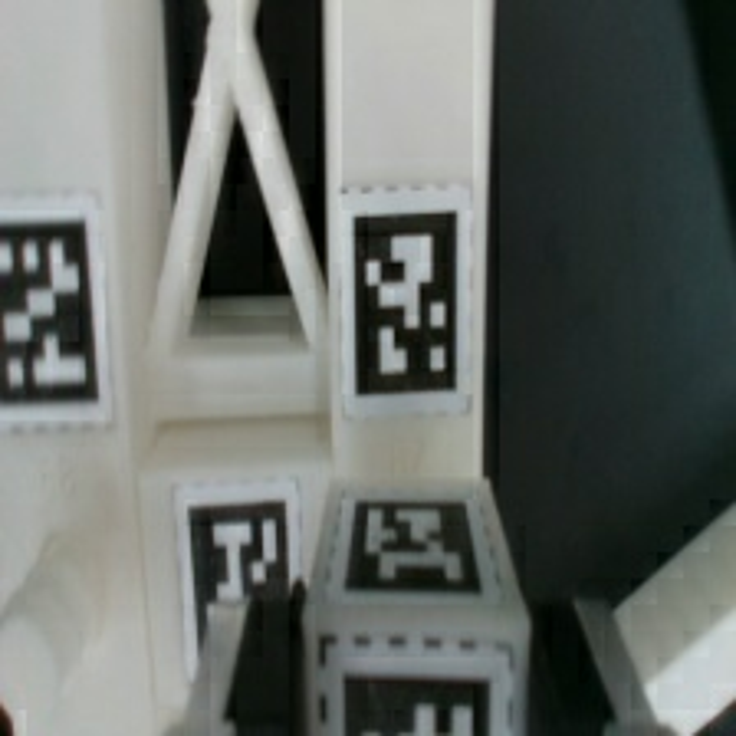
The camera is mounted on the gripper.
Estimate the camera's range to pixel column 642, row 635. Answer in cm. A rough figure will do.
about 21 centimetres

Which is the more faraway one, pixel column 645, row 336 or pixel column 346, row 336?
pixel column 645, row 336

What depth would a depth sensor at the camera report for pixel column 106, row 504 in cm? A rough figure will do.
about 11 centimetres

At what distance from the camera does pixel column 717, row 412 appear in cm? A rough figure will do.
about 21 centimetres

